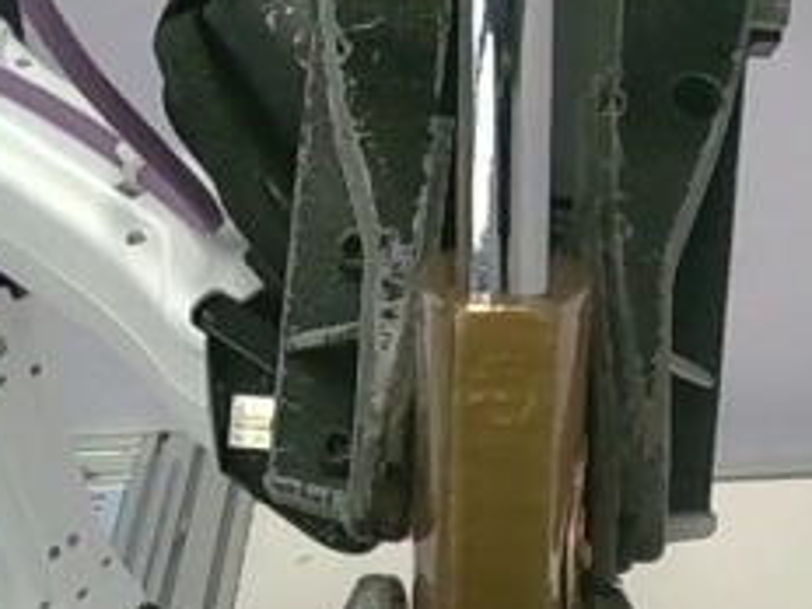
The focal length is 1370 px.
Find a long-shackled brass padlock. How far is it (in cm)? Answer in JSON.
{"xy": [498, 302], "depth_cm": 11.2}
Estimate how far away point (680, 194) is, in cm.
19.7
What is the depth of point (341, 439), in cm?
20.4
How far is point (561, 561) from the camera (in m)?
0.12
